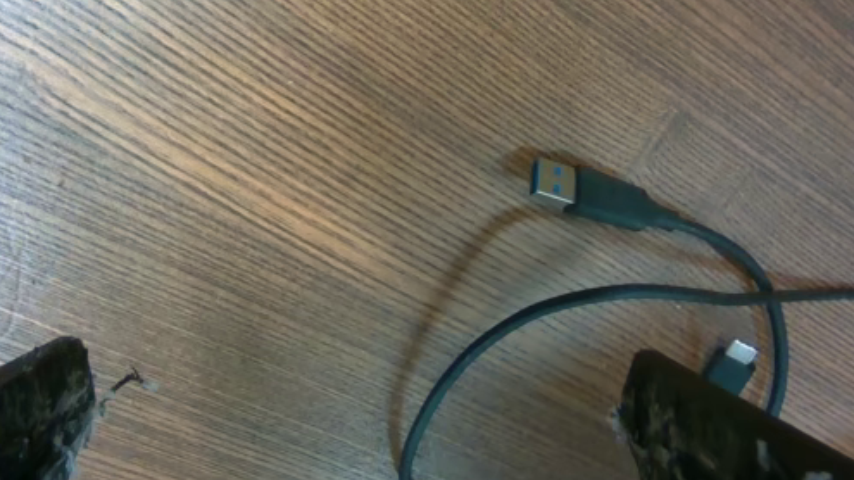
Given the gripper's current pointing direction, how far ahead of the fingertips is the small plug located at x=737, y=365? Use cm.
8.0 centimetres along the approach axis.
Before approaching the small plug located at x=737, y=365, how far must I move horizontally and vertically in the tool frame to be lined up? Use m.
You'd move 0.136 metres to the right and 0.078 metres down.
